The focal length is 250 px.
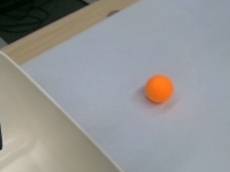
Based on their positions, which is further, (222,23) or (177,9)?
(177,9)

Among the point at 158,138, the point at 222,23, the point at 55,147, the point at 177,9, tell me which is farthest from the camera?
the point at 177,9

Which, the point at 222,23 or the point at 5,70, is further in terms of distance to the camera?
the point at 222,23

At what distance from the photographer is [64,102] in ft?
1.293

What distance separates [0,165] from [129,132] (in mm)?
175

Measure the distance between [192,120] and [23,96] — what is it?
0.776 feet

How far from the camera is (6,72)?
0.246 metres

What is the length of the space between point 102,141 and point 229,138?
6.72 inches

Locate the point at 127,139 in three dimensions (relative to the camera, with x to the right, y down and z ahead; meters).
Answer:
(0.016, 0.074, 0.347)

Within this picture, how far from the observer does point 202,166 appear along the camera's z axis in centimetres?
31.8

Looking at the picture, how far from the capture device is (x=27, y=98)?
0.819 feet

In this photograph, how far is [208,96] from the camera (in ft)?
1.299

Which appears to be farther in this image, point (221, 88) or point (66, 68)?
point (66, 68)

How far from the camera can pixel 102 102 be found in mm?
393

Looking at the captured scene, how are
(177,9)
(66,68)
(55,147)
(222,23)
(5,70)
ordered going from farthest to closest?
1. (177,9)
2. (222,23)
3. (66,68)
4. (55,147)
5. (5,70)

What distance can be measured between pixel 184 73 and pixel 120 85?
11.2 centimetres

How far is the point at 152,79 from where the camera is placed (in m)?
0.368

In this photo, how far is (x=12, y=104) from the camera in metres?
0.291

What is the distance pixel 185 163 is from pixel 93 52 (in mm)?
262

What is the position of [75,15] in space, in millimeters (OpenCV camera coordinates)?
(-97, -171, 597)

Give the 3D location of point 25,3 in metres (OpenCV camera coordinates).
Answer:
(-0.704, -0.657, 1.922)

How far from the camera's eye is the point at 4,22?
5.721 feet

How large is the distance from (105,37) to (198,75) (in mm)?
197
